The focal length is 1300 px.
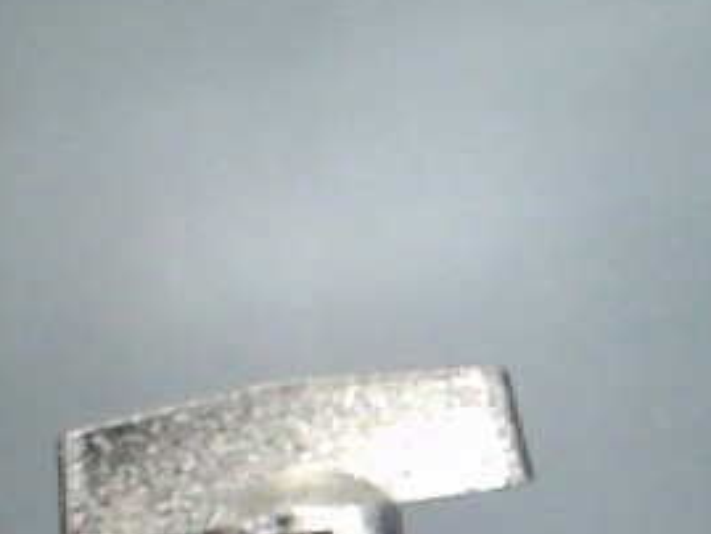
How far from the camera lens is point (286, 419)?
0.238 meters

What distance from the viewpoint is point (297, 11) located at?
1.388 m

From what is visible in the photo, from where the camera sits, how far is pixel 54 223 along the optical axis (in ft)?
4.187

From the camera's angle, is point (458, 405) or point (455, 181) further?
point (455, 181)

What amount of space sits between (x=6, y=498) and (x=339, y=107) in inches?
19.92

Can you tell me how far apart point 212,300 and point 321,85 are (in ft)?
0.865

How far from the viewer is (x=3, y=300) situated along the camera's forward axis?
48.71 inches

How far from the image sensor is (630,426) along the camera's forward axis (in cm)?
117.2

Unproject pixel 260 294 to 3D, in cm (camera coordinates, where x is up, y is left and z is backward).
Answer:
(-2.6, 9.0, -123.5)

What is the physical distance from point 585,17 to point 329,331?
0.446 meters

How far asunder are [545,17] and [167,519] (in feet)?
3.925

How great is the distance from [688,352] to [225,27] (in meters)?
0.579

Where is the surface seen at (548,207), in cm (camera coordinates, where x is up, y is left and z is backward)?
(5.8, -18.7, -127.6)

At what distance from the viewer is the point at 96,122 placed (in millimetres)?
1330

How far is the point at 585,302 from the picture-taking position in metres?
1.228

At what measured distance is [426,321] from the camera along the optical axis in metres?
1.220

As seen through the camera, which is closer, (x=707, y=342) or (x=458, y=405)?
(x=458, y=405)

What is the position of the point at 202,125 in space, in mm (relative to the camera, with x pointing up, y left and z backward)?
(144, 156, -1327)

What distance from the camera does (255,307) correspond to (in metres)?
1.229

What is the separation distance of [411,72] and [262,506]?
3.846ft
